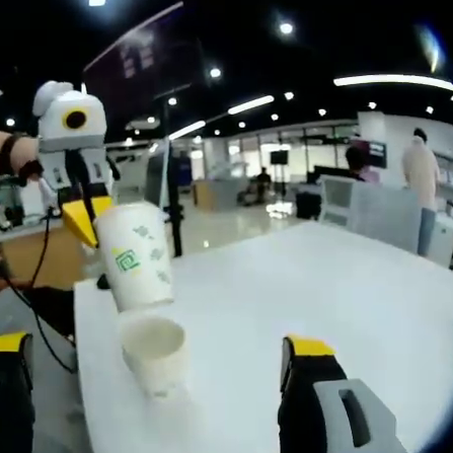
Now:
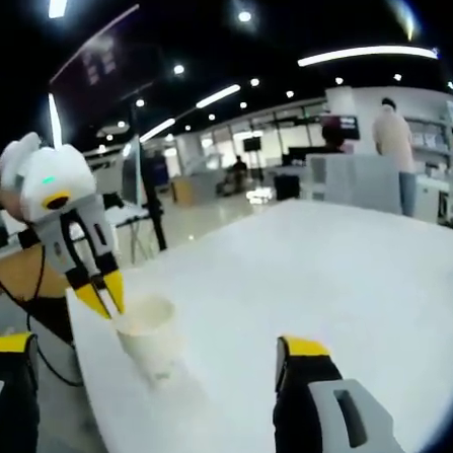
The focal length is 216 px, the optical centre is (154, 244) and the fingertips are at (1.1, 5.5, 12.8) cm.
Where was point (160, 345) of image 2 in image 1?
[163, 366]
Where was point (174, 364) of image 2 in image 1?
[175, 386]
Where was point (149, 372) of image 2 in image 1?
[147, 389]
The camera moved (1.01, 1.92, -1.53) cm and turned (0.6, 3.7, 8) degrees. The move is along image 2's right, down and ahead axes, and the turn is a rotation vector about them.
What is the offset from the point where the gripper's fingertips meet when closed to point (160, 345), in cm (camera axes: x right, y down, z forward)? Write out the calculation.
Same point in image 1: (163, 366)
Lens distortion: too large to triangulate
Estimated depth ≈ 21.5 cm
Right of the camera ≈ 0.7 cm
Down from the camera ≈ 10.9 cm
Offset = (right, down, depth) − fingertips = (0.7, 10.9, 21.5) − (1.1, 5.5, 12.8) = (-0.4, 5.4, 8.7) cm
Between the fingers? no
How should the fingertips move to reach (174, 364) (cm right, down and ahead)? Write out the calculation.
Same point in image 1: (175, 386)
Lens distortion: too large to triangulate
Estimated depth ≈ 28.8 cm
Right of the camera ≈ 3.1 cm
Down from the camera ≈ 18.1 cm
Offset = (right, down, depth) − fingertips = (3.1, 18.1, 28.8) − (1.1, 5.5, 12.8) = (2.0, 12.6, 16.0) cm
Between the fingers? no
